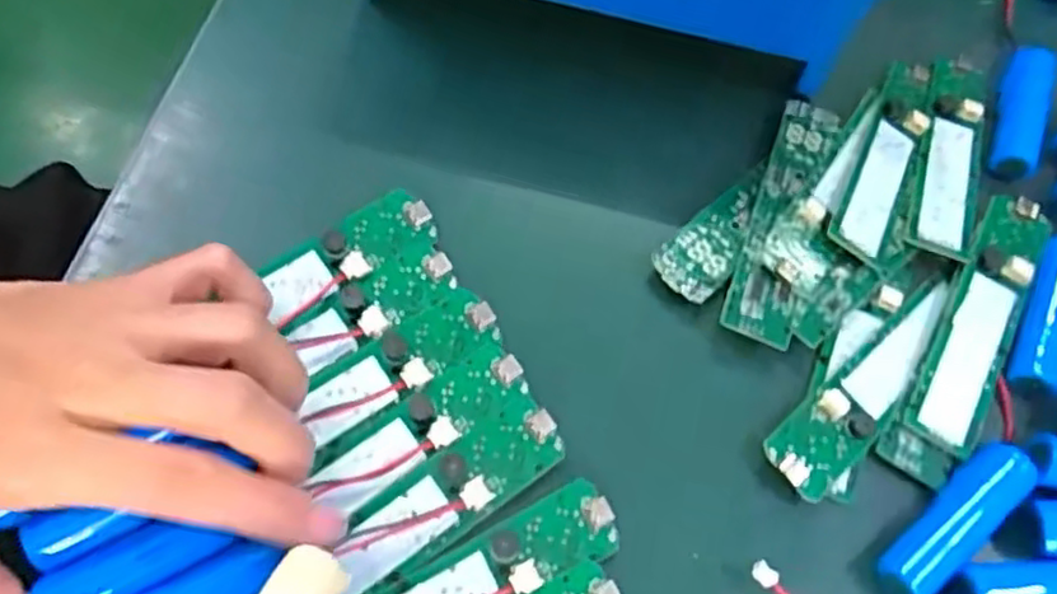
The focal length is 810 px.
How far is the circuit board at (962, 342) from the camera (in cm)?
31.5
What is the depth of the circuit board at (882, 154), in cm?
34.8
